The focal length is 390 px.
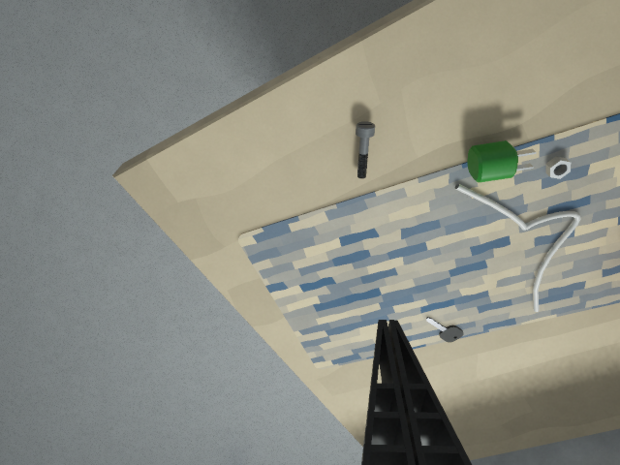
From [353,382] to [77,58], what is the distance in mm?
1200

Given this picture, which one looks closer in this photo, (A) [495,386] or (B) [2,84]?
(A) [495,386]

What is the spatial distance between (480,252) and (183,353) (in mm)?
1864

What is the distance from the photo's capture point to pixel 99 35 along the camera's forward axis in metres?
1.104

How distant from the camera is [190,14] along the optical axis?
1.073 meters

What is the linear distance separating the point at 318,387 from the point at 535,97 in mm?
429

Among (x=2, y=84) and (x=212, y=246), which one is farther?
(x=2, y=84)

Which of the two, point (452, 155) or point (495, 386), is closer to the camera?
point (452, 155)

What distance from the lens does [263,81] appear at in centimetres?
118.0

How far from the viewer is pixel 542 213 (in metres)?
0.364

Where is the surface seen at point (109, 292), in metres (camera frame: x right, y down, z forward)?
(-0.881, 0.262, 1.708)

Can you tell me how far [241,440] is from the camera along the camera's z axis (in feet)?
8.188

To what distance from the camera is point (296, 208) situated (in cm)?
36.3

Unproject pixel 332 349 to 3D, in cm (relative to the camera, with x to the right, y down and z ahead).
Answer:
(2.8, 14.6, 48.4)

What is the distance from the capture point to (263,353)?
196.3 centimetres

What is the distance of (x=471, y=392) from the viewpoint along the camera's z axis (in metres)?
0.543

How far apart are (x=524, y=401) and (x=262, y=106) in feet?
1.795
